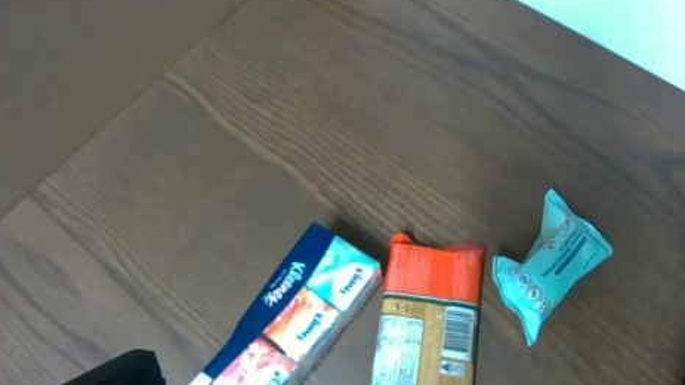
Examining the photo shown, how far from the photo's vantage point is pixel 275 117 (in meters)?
0.559

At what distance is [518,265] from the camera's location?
1.352ft

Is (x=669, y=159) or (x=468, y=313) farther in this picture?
(x=669, y=159)

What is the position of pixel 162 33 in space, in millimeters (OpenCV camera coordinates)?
(-200, -178, 566)

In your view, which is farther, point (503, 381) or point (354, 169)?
point (354, 169)

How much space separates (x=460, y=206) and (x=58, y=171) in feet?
1.452

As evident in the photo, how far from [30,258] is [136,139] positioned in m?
0.161

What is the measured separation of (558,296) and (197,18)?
0.504m

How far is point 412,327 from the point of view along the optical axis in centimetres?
41.8

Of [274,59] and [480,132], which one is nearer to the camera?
[480,132]

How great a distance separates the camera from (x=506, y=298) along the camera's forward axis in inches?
16.29

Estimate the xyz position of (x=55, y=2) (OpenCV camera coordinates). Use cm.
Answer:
(-25.5, -17.0, 46.2)

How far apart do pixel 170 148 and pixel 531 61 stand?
16.76 inches

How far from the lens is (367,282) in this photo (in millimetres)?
416

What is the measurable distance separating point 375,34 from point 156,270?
1.195ft

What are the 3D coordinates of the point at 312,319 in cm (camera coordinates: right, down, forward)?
(-2.4, 10.5, 40.1)

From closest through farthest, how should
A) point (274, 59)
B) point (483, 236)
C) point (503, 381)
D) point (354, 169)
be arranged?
point (503, 381) → point (483, 236) → point (354, 169) → point (274, 59)

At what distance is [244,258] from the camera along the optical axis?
495 millimetres

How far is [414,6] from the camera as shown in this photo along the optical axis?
1.979ft

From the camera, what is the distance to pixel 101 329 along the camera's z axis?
19.04 inches

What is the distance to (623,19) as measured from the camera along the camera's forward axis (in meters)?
0.506

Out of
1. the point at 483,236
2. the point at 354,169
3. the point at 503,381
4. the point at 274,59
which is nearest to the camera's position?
the point at 503,381

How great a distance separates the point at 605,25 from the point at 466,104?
18.5 centimetres
